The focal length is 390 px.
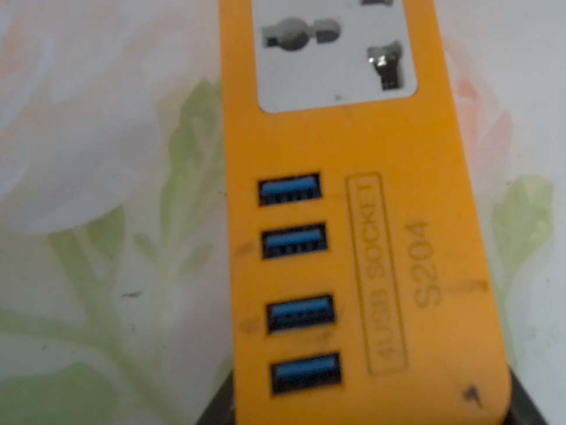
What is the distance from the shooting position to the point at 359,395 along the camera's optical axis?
6.7 cm

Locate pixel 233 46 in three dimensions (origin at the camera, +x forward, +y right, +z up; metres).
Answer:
(0.084, -0.010, 0.033)

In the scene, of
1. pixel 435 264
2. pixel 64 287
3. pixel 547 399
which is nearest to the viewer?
pixel 435 264

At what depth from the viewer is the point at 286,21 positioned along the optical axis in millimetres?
83

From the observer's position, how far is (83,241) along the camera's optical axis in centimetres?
11.9

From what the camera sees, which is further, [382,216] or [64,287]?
[64,287]

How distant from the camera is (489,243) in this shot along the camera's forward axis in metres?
0.102

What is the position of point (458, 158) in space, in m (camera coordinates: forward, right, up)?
(0.071, 0.034, 0.010)

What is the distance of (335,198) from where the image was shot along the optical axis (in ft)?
0.240

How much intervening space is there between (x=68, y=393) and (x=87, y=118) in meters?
0.066

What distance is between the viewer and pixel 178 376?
0.112m

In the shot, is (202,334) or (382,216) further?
(202,334)

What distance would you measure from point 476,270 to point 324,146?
36 millimetres

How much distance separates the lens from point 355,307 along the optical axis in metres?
0.069

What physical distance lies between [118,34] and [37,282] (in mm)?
67

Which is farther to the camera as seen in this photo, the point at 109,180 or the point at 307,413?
the point at 109,180

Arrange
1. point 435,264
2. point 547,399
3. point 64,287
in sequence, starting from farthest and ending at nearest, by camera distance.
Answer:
point 64,287 > point 547,399 > point 435,264

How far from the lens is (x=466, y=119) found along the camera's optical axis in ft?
0.348

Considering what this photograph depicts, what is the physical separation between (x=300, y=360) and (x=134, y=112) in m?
0.084

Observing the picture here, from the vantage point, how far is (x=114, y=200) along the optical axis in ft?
0.392

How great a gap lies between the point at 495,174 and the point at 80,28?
0.426 feet

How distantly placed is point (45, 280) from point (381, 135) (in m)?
0.094

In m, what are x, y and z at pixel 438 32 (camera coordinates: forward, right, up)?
(0.076, 0.034, 0.037)
